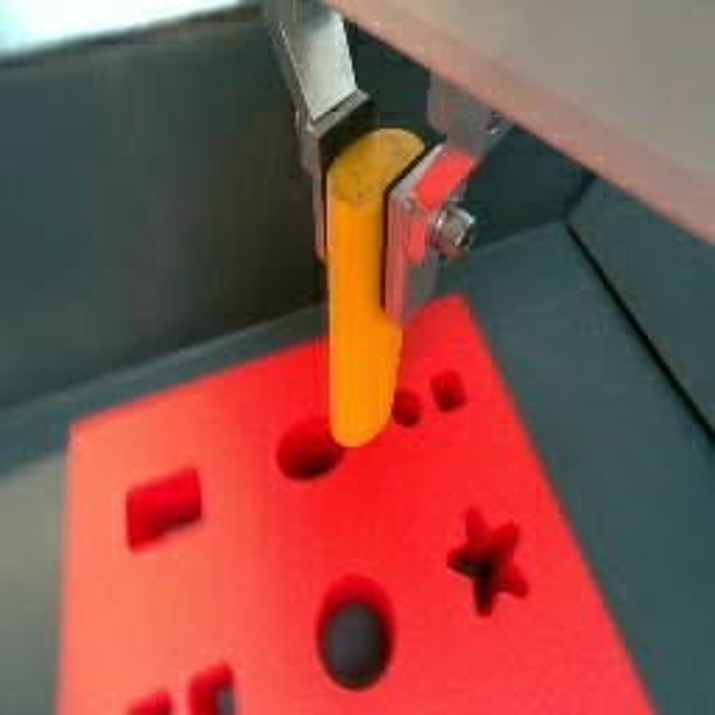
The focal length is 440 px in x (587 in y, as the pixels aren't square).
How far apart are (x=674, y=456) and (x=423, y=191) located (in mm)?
271

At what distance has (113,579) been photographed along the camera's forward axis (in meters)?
0.196

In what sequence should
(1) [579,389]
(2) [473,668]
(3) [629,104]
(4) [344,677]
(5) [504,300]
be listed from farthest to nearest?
(5) [504,300]
(1) [579,389]
(4) [344,677]
(2) [473,668]
(3) [629,104]

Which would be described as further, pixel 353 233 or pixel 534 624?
pixel 534 624

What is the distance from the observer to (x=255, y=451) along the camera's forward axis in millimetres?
224

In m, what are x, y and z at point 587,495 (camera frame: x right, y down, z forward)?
(0.148, 0.065, 0.268)

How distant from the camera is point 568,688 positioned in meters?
0.180

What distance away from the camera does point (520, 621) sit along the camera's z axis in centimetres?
19.1

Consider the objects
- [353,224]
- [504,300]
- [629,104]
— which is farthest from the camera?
[504,300]

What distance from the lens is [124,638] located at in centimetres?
18.6

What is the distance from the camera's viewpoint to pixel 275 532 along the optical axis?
206 millimetres

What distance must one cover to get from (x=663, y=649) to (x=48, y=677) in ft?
1.060

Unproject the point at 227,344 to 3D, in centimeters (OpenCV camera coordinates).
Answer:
(-8.7, -0.7, 31.1)

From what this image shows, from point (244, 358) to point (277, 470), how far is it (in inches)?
4.11

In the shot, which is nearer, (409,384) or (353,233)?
(353,233)

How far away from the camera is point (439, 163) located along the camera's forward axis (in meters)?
0.107

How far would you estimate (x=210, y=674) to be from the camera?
0.184 m

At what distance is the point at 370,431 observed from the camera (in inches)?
7.10

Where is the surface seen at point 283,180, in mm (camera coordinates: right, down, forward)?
(-42, -85, 277)

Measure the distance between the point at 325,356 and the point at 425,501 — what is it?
82 millimetres

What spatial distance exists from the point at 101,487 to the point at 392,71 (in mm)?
240
